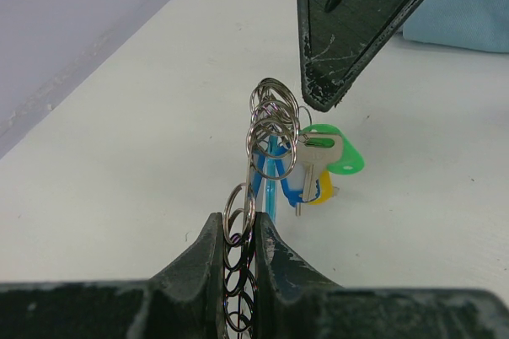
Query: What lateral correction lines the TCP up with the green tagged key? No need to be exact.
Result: 0.06 meters to the right.
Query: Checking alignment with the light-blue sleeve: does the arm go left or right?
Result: Right.
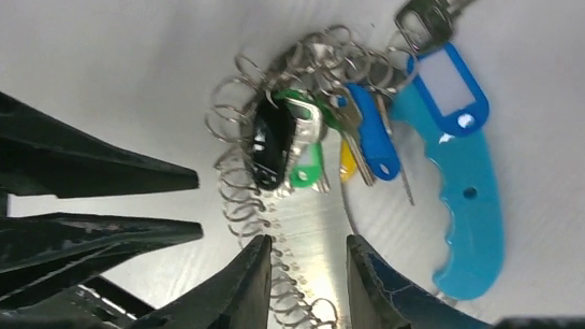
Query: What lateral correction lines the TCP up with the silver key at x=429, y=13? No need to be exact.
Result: 0.05 meters to the right.
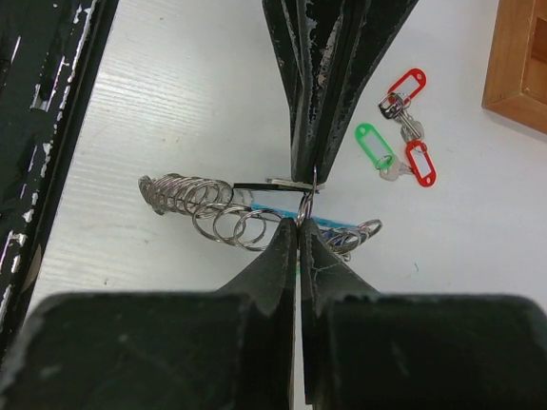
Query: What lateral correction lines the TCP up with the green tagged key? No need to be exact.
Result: 0.07 meters to the right.
